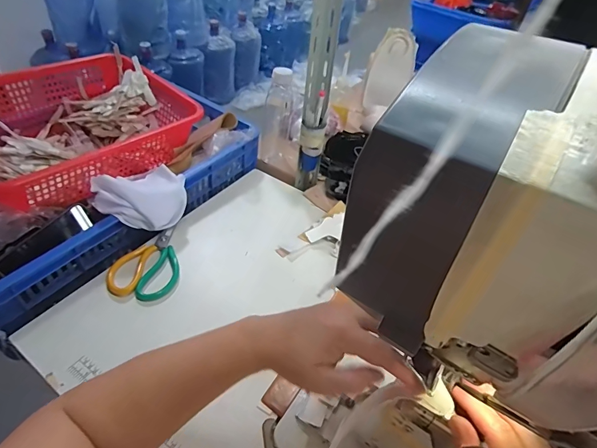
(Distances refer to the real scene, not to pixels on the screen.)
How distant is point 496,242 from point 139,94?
81.5cm

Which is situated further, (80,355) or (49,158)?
(49,158)

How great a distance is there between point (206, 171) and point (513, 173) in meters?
0.64

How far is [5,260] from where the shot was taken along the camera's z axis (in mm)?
551

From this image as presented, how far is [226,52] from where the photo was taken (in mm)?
2251

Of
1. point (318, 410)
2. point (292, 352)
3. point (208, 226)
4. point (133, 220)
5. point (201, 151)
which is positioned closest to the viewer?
point (292, 352)

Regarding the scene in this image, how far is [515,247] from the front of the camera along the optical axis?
5.54 inches

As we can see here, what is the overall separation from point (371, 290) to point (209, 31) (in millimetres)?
2264

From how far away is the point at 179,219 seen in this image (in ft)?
2.13

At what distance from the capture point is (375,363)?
30.0 centimetres

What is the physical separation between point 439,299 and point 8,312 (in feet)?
1.90

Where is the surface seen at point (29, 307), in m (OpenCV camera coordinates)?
(-0.393, 0.121, 0.533)

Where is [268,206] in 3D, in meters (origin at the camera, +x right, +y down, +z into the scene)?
(-0.059, -0.034, 0.726)

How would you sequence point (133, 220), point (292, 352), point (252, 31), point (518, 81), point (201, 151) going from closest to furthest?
point (518, 81) → point (292, 352) → point (133, 220) → point (201, 151) → point (252, 31)

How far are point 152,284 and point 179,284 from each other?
4.0 cm

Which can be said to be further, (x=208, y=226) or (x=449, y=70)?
(x=208, y=226)

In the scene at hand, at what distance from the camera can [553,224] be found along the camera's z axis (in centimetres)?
12.9

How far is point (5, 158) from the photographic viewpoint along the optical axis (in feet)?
2.08

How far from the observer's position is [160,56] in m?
1.96

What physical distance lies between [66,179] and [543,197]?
65.7 cm

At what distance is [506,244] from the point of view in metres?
0.14

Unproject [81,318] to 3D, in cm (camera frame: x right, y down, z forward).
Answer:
(-30.0, 13.1, 51.0)

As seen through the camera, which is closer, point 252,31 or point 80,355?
point 80,355
